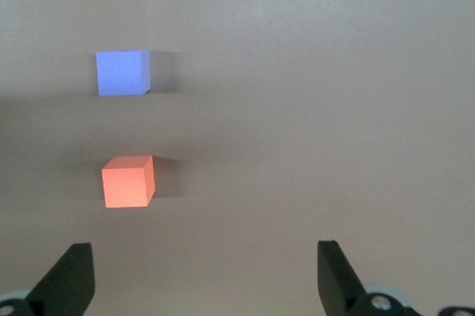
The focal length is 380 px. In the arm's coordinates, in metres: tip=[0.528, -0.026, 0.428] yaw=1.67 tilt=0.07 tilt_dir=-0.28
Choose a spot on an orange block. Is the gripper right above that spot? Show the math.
Orange block: pixel (126, 176)
Going straight down, the gripper lands at: (228, 97)
Offset right in the picture ≈ -0.147 m
Offset up in the picture ≈ -0.104 m
Picture right, in the arm's axes = (cos(yaw), sin(yaw)) = (cos(1.67), sin(1.67)) = (-0.099, 0.995)
Picture up, in the arm's axes = (-sin(yaw), cos(yaw)) = (-0.995, -0.099)
Move = offset right × picture right + offset up × picture up = -0.147 × (-0.099, 0.995) + (-0.104) × (-0.995, -0.099) = (0.118, -0.136) m
New position = tip + move = (0.528, -0.026) + (0.118, -0.136) = (0.646, -0.162) m
Length of the move = √(0.118² + (-0.136)²) = 0.180 m
Lined up (within 0.02 m)? 0.180 ≥ 0.02, so no
